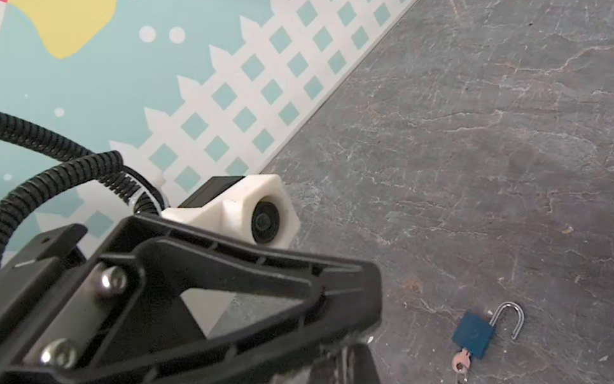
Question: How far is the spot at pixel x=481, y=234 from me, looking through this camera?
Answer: 383 mm.

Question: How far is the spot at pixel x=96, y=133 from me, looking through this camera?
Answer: 584 mm.

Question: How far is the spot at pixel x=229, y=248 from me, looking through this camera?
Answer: 116 mm.

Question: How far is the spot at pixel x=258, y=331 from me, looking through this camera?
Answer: 91 mm.

